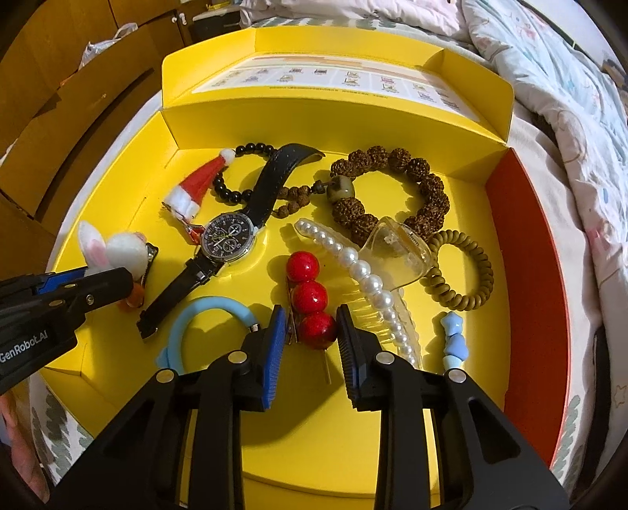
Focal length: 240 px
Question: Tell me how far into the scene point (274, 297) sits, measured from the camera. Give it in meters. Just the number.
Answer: 0.140

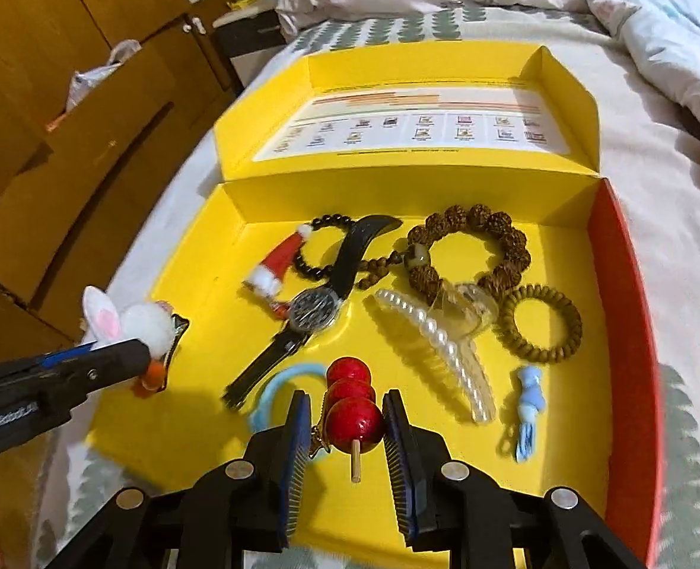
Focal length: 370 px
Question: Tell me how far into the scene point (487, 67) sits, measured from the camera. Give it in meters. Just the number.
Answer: 0.391

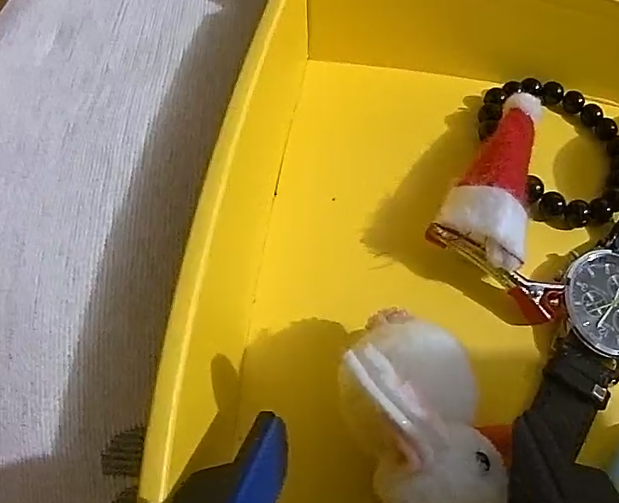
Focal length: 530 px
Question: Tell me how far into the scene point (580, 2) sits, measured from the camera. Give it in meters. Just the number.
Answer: 0.164

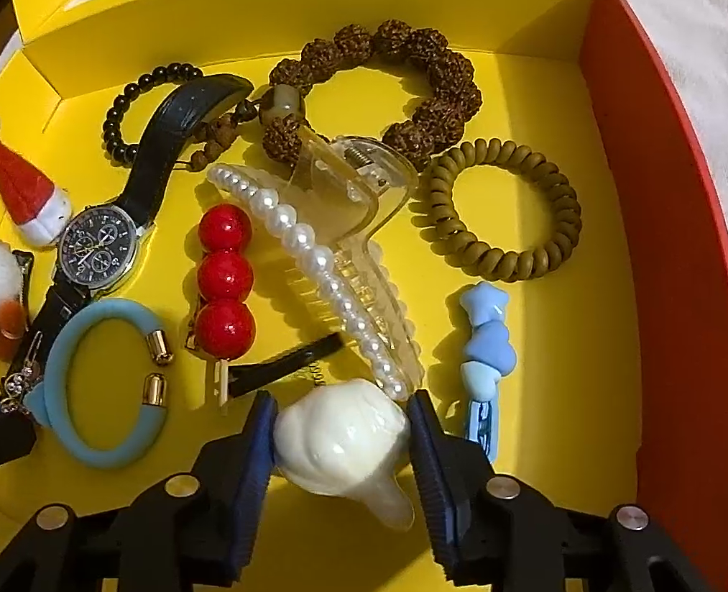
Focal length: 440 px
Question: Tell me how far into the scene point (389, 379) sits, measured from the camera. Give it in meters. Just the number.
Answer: 0.119

